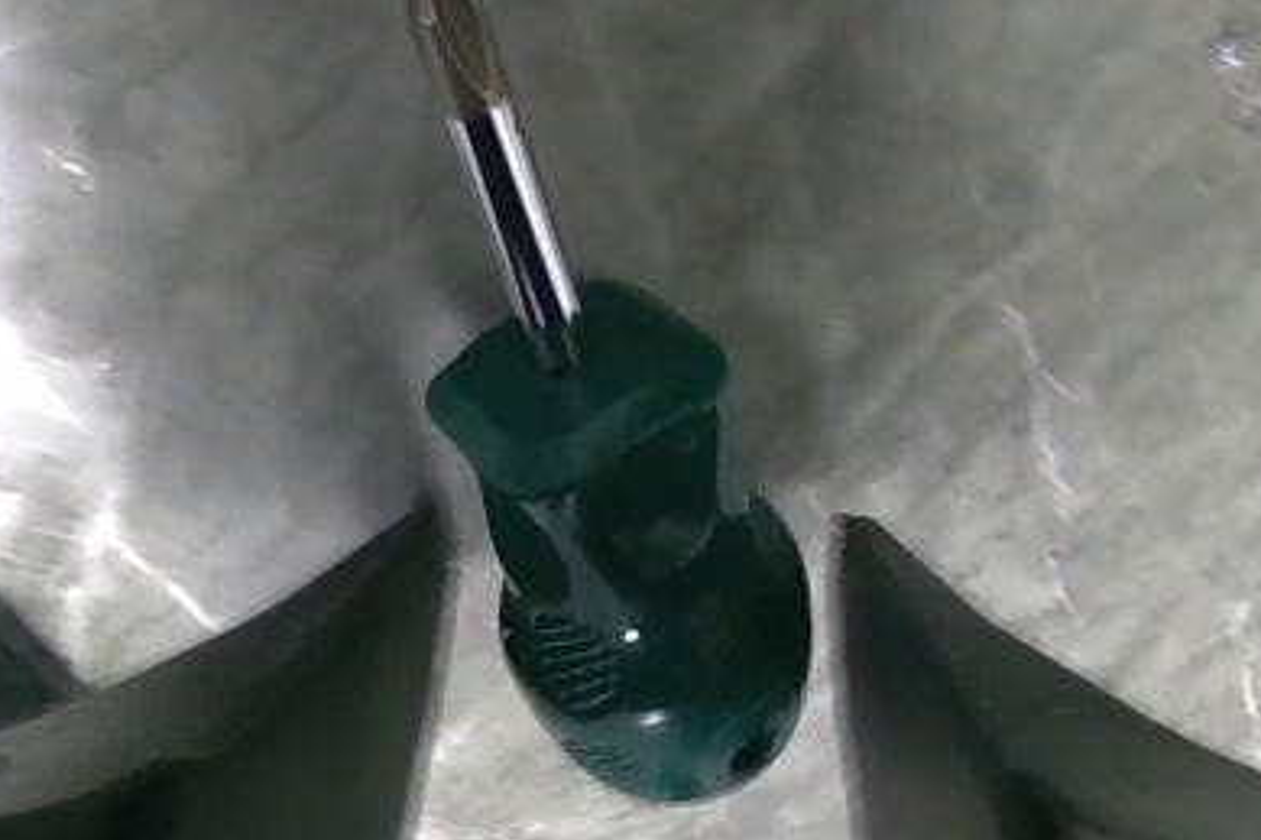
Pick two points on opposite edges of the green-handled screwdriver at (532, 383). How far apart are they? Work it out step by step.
Physical size ≈ 2.8 cm
Opposite edges: (433, 415), (699, 331)
Size in pixels = √((699 − 433)² + (415 − 331)²) = 279 px
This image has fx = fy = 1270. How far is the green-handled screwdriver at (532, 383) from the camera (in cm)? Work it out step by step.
Depth = focal length × physical size ÷ size in pixels = 1270 × 2.8 ÷ 279 = 12.7 cm
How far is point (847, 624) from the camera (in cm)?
13.1
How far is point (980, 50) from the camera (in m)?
0.121
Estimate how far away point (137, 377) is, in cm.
12.5
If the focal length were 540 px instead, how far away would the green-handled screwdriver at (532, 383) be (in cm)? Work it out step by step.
Depth = focal length × physical size ÷ size in pixels = 540 × 2.8 ÷ 279 = 5.4 cm
